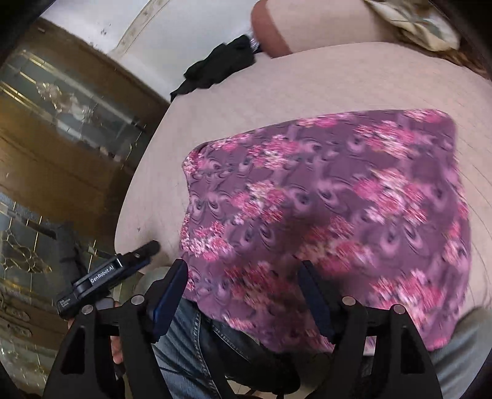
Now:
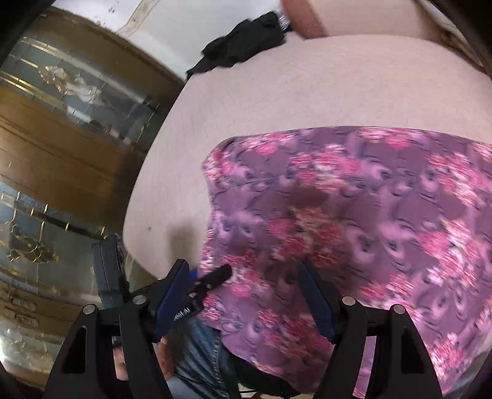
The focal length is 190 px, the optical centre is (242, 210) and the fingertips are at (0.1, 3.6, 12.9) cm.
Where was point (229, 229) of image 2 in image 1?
[201, 207]
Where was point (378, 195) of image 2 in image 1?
[312, 162]
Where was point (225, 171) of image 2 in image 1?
[200, 167]
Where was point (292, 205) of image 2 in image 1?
[248, 182]
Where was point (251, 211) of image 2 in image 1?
[218, 192]
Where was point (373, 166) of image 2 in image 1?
[307, 143]
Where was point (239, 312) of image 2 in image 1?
[210, 275]
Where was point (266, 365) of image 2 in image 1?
[236, 319]
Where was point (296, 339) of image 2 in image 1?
[257, 287]
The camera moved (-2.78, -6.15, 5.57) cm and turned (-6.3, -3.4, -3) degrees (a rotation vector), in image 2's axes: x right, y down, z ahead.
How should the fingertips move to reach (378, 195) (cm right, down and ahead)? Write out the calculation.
Match in image 1: (312, 162)
Lens distortion: significant, but it mostly cancels in the depth
Corrected for the turn = (312, 162) rotated by (6.3, 3.4, 3) degrees = (331, 142)
Shift in y = 142 − 195 = -53 px
Pixels from centre = 142 − 210 = -68 px
Depth = (focal length × move down − pixels from centre × move ahead) ÷ shift = (190 × (-6.15) − (-68) × 5.57) ÷ (-53) = (-1168.5 − (-378.76)) ÷ (-53) = -789.74 ÷ (-53) = 14.9 cm
Right of the camera ≈ 13.1 cm
Down from the camera ≈ -1.5 cm
From the fingertips = (right, down, depth) − fingertips = (13.1, -1.5, 14.9) − (0.1, 3.6, 12.9) = (13.0, -5.1, 2.0) cm
Between the fingers? no
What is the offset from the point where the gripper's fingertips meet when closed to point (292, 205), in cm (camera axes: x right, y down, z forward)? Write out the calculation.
Match in image 1: (248, 182)
Lens distortion: small
Corrected for the turn = (248, 182) rotated by (6.3, 3.4, 3) degrees = (262, 161)
Shift in y = 161 − 205 = -44 px
Pixels from centre = 161 − 210 = -49 px
Depth = (focal length × move down − pixels from centre × move ahead) ÷ shift = (190 × (-6.15) − (-49) × 5.57) ÷ (-44) = (-1168.5 − (-272.93)) ÷ (-44) = -895.57 ÷ (-44) = 20.4 cm
Right of the camera = (x − centre x) × depth ÷ focal length = (292 − 242) × 20.4 ÷ 190 = 5.4 cm
Down from the camera = (y − centre y) × depth ÷ focal length = (205 − 210) × 20.4 ÷ 190 = -0.5 cm
From the fingertips = (right, down, depth) − fingertips = (5.4, -0.5, 20.4) − (0.1, 3.6, 12.9) = (5.3, -4.1, 7.5) cm
Between the fingers? no
